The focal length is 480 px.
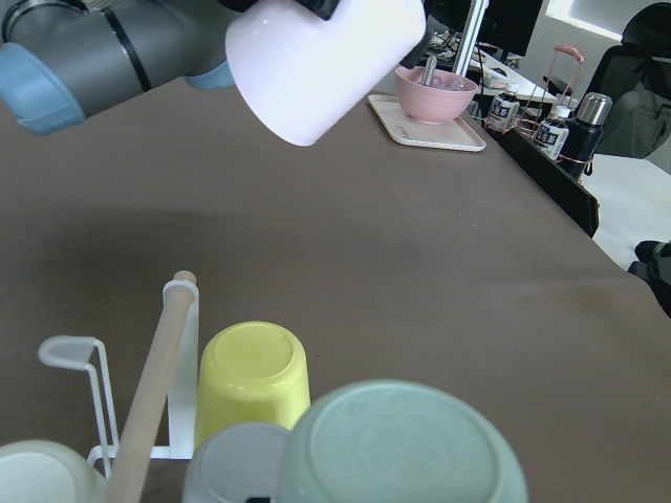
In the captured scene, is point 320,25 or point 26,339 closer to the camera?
point 320,25

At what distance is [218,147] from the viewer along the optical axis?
0.867 meters

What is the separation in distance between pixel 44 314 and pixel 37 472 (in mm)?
331

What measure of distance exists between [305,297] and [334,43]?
1.110 ft

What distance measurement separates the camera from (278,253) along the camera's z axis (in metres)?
0.628

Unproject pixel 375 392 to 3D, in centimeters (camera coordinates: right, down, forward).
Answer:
(1.0, 3.8, 12.9)

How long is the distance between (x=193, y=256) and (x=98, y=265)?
0.345 feet

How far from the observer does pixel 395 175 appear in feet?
2.909

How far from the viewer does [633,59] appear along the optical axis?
2152 mm

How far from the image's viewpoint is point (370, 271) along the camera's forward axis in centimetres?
62.5

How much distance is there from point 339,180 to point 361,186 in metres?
0.039

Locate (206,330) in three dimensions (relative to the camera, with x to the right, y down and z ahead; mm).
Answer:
(-134, 82, 495)

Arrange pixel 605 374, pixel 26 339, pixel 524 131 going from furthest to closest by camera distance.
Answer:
1. pixel 524 131
2. pixel 605 374
3. pixel 26 339

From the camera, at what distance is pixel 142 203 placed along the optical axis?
2.207ft

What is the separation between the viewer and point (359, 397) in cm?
12.7

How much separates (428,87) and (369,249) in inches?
22.31

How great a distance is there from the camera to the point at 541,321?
1.955 ft

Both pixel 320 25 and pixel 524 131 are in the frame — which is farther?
pixel 524 131

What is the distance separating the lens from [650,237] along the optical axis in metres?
1.063

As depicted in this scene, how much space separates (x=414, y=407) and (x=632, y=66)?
2.578 meters

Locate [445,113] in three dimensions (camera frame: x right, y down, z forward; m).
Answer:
(0.250, -0.315, 1.118)

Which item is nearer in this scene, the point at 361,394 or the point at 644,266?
the point at 361,394

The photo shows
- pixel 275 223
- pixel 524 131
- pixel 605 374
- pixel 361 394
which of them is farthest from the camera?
pixel 524 131
